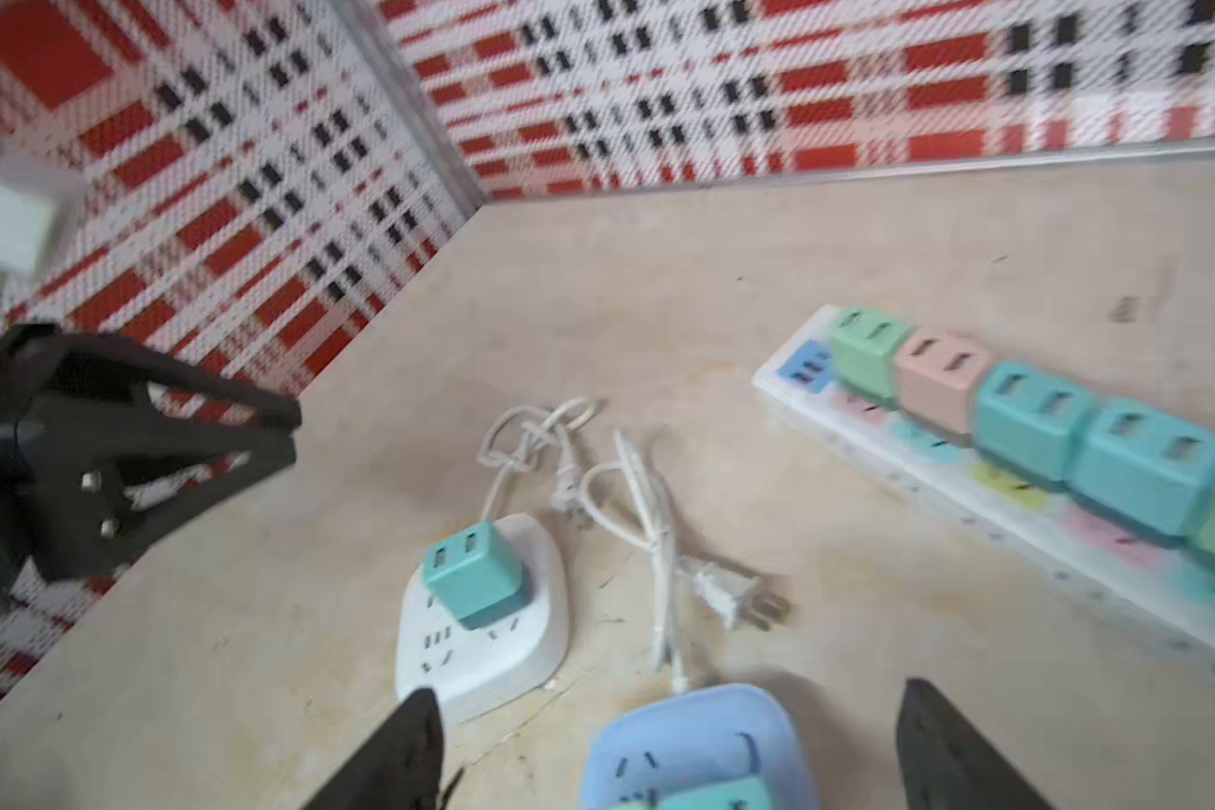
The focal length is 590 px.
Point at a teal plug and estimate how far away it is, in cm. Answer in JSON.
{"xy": [478, 581], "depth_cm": 31.3}
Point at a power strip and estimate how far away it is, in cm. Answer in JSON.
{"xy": [484, 665], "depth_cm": 32.0}
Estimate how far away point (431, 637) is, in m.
0.34
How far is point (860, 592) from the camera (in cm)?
30.1
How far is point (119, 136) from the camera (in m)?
0.56
